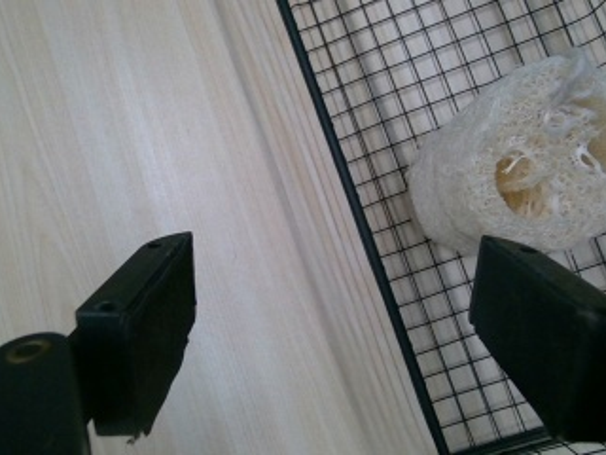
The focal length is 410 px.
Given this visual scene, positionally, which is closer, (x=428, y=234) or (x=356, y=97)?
(x=428, y=234)

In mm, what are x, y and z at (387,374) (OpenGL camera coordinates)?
(43, -76, -213)

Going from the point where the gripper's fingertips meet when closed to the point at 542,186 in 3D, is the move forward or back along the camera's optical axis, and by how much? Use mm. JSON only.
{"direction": "forward", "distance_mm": 25}

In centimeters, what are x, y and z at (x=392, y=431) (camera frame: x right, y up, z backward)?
(4.6, -10.5, -21.2)

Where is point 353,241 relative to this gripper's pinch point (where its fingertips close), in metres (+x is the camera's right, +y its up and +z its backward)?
(0.020, -0.001, -0.106)

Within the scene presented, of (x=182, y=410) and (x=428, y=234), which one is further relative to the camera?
(x=182, y=410)

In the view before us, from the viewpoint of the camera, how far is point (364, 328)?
0.708 feet

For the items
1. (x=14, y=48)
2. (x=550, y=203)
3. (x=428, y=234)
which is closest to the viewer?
(x=550, y=203)

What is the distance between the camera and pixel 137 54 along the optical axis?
0.236 metres

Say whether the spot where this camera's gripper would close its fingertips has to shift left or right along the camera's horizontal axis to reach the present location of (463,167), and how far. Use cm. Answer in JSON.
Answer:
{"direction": "right", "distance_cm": 4.6}

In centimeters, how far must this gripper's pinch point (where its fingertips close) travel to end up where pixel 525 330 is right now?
5.1

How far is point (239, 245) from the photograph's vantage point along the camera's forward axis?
22.4cm

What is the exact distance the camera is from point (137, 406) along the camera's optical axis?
2.66 inches

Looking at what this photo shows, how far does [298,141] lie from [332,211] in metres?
0.042

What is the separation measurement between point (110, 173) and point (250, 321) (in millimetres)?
117

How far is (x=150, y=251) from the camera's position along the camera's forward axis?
0.288ft

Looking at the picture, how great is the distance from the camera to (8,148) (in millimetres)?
240

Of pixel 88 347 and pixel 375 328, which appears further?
pixel 375 328

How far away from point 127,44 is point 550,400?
0.849ft

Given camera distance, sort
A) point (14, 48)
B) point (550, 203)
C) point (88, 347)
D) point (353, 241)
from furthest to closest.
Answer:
point (14, 48)
point (353, 241)
point (550, 203)
point (88, 347)

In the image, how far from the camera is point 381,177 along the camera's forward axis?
8.60 inches

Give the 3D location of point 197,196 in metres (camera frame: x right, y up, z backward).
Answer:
(-0.059, 0.017, -0.228)

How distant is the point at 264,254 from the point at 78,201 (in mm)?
114

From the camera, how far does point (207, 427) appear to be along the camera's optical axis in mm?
221

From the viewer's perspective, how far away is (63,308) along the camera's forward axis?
0.761 ft

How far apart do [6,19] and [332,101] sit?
0.207 metres

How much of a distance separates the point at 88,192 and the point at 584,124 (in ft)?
0.777
